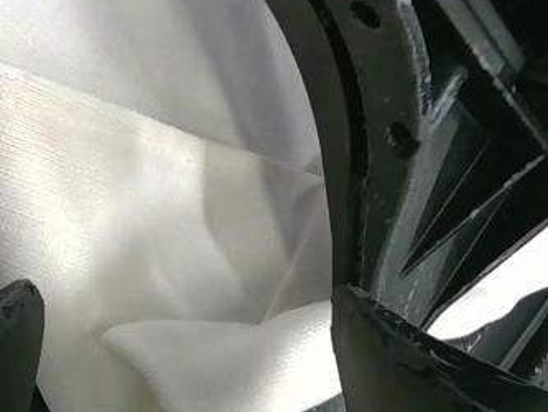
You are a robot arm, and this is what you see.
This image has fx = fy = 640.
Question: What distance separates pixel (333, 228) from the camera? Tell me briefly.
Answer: Close to 189 mm.

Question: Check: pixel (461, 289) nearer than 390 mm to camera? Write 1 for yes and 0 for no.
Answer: 1

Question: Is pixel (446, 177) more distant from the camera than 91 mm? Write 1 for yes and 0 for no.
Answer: 1

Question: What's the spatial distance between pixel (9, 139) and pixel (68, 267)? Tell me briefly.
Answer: Somewhere around 36 mm.

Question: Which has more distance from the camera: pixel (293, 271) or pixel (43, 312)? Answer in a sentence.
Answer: It's pixel (293, 271).

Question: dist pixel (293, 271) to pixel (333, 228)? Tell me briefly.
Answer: roughly 40 mm

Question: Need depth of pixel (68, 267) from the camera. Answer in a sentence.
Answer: The depth is 163 mm.

